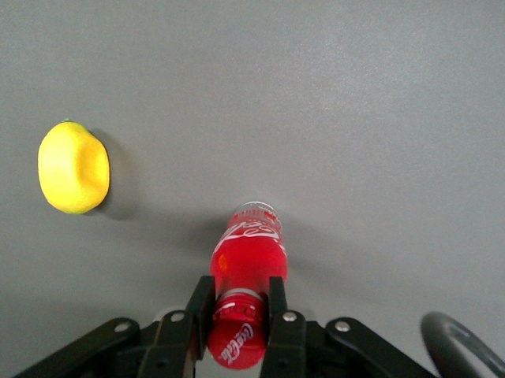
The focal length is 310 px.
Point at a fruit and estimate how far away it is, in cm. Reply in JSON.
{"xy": [72, 167], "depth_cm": 25.7}
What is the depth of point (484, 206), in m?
0.294
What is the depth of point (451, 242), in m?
0.300
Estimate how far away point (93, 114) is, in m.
0.297
